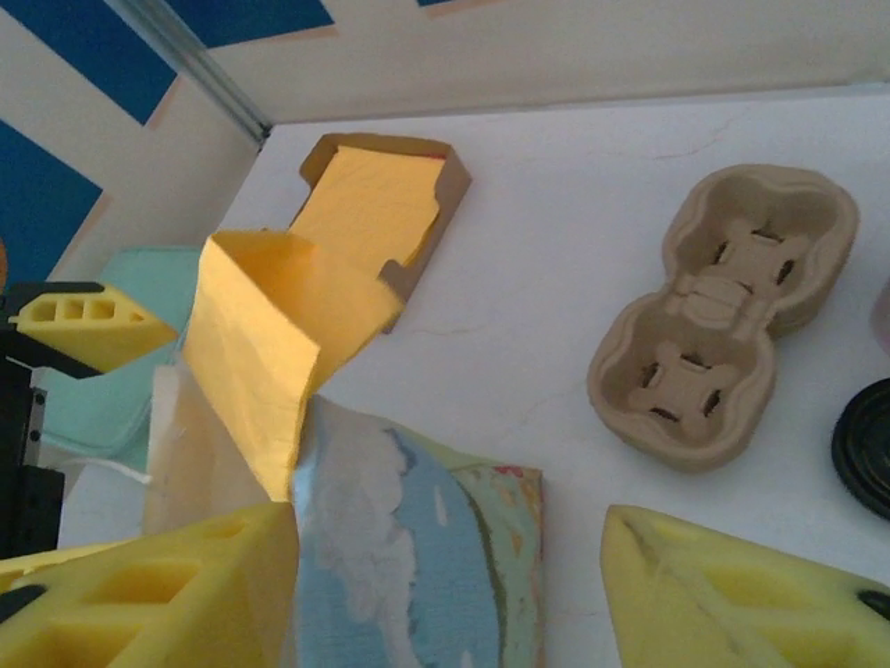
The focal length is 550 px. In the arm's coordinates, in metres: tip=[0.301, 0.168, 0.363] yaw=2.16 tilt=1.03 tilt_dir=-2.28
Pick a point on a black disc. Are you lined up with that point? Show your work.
Black disc: at (865, 447)
Spot straight below the gripper: (653, 608)
Error right in the image ≈ 0.143 m
Error up in the image ≈ 0.086 m
Image right, in the arm's axes = (cos(yaw), sin(yaw)) = (cos(2.16), sin(2.16)) = (-0.556, 0.831)
Image up, in the arm's axes = (-sin(yaw), cos(yaw)) = (-0.831, -0.556)
Move = error right × image right + error up × image up = 0.143 × (-0.556, 0.831) + 0.086 × (-0.831, -0.556) = (-0.151, 0.071) m
New position = tip + move = (0.301, 0.168) + (-0.151, 0.071) = (0.150, 0.239) m
Length of the move = √((-0.151)² + 0.071²) = 0.167 m
Lined up (within 0.02 m)? 0.167 ≥ 0.02, so no
